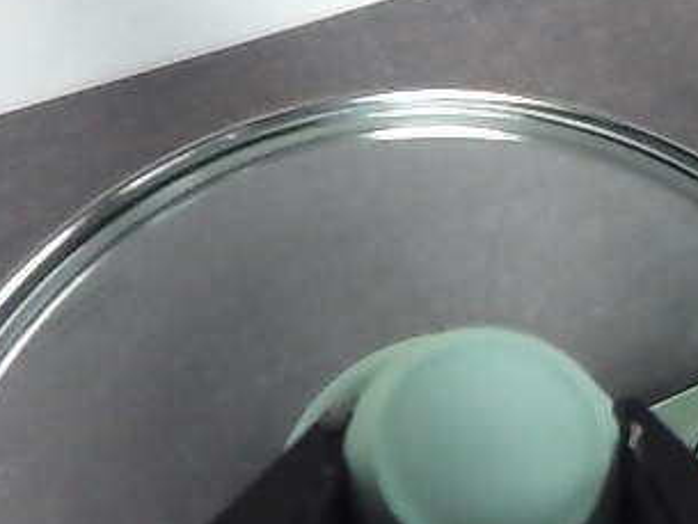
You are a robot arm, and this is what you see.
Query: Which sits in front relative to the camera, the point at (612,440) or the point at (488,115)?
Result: point at (612,440)
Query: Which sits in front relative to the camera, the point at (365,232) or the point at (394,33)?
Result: point at (365,232)
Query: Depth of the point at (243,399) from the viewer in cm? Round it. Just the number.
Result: 17
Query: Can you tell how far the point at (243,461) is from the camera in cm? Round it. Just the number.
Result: 17
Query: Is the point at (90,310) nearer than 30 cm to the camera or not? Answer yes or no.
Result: yes
